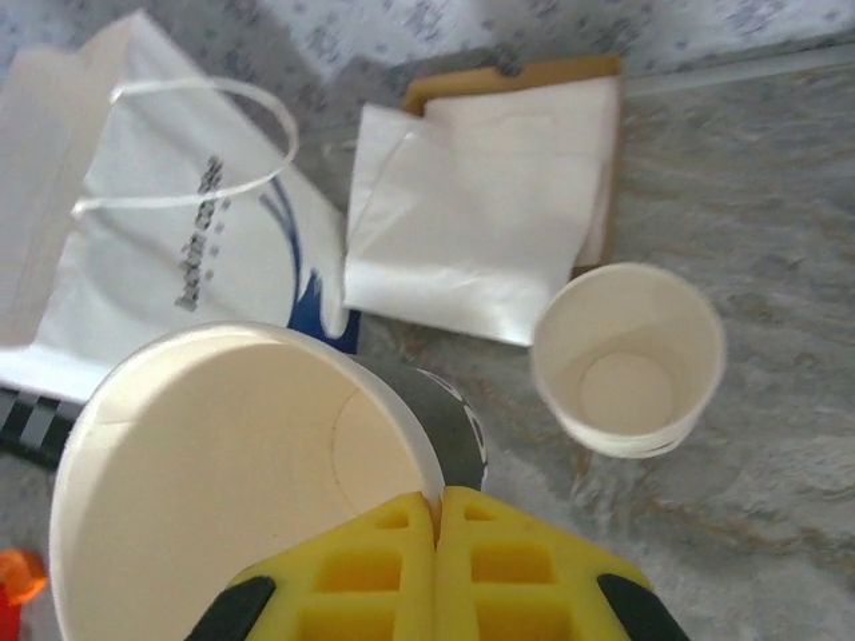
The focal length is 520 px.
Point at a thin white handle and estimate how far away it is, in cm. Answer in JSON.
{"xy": [265, 99], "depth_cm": 62.7}
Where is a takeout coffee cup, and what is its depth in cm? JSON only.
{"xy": [628, 350], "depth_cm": 34.7}
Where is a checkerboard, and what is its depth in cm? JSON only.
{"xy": [36, 423], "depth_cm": 59.3}
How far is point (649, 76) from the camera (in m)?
0.511
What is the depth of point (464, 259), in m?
0.438
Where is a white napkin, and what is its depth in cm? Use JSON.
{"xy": [468, 233], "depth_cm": 46.2}
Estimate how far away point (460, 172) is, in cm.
50.9
